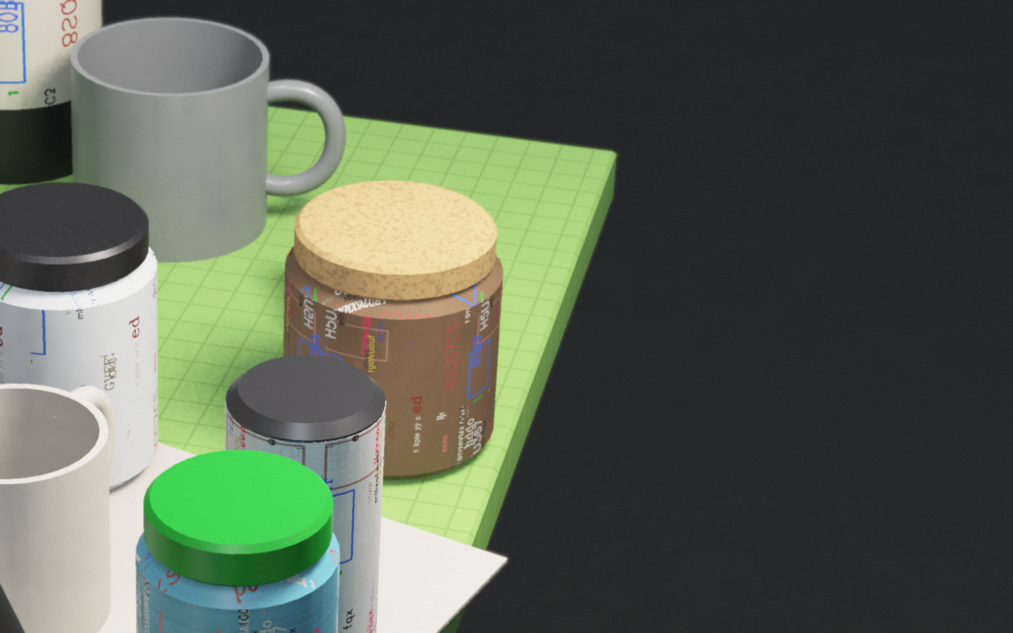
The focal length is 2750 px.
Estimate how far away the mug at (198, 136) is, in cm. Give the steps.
Actual size ≈ 11.4 cm
Opposite edges: (89, 33), (266, 200)
Size in the image = √((266 − 89)² + (200 − 33)²) = 243 px
Distance = focal length × actual size / size in the image = 2750 × 11.4 / 243 = 129.0 cm
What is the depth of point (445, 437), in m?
1.110
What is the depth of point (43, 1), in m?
1.297
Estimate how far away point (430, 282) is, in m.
1.076
